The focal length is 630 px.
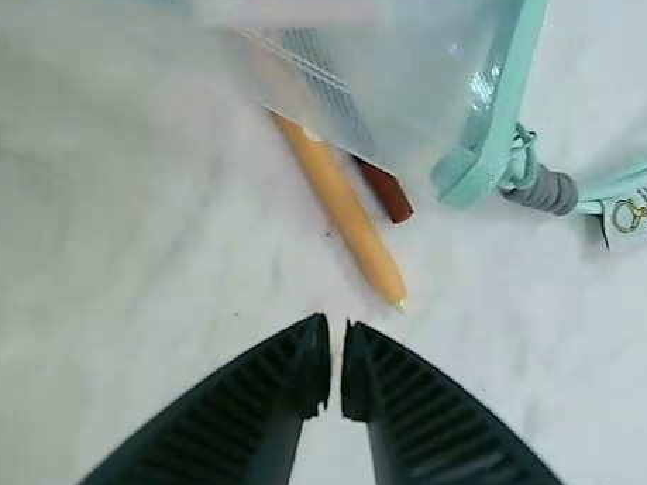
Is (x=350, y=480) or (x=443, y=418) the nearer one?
(x=443, y=418)

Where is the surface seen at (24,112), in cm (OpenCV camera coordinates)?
(-9.8, -4.3, 21.6)

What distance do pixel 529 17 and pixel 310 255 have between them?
0.376 ft

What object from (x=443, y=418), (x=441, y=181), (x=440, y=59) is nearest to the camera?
(x=443, y=418)

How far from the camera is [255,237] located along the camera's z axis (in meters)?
0.23

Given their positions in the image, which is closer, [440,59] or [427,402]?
[427,402]

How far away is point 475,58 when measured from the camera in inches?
10.03

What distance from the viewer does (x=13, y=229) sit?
211 mm

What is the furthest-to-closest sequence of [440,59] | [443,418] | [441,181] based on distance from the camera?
[440,59], [441,181], [443,418]

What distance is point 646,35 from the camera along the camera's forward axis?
274 millimetres

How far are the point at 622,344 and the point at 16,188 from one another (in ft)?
0.76

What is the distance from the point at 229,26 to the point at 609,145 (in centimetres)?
16.3

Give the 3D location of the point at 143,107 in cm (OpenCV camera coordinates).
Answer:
(-6.2, -4.7, 22.5)

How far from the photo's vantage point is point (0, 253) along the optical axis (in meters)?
0.21

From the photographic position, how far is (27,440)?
20.4 centimetres

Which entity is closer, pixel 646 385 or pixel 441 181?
pixel 441 181

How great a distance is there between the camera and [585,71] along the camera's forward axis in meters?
0.27

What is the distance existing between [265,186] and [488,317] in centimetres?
9.8

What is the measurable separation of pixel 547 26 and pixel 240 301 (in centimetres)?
17.2

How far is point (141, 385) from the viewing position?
8.39 inches

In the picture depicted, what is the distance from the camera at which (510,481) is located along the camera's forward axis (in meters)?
0.09

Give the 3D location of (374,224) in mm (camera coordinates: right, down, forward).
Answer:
(19, -7, 237)

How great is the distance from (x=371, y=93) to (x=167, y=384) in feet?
0.42
